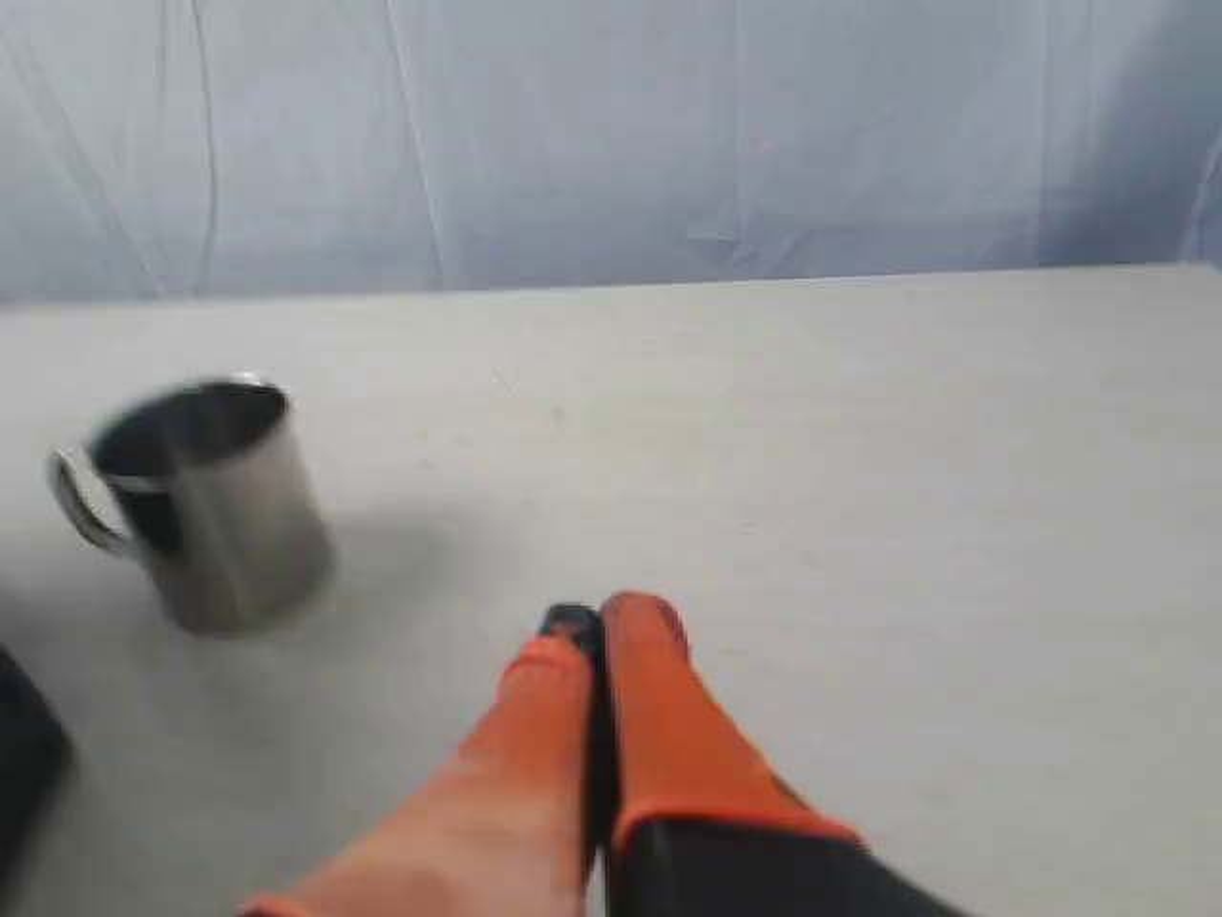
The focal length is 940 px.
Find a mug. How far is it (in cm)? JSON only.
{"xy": [207, 501], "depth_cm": 38.4}
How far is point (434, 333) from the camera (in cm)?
66.0
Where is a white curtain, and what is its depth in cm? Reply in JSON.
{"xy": [611, 134], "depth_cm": 73.2}
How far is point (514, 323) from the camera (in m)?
0.662
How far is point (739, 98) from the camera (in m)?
0.709
